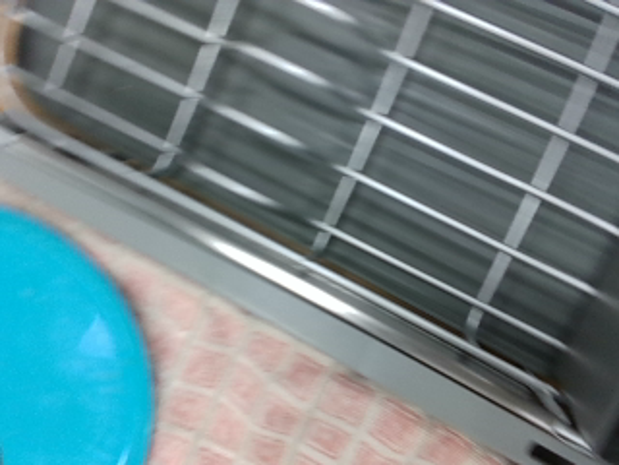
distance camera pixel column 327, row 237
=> 30.8 cm.
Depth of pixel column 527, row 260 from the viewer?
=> 28.8 cm.
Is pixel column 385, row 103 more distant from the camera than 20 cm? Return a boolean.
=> True
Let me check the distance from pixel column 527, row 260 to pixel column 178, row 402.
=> 17.7 cm.
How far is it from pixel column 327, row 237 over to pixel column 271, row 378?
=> 8.1 cm.
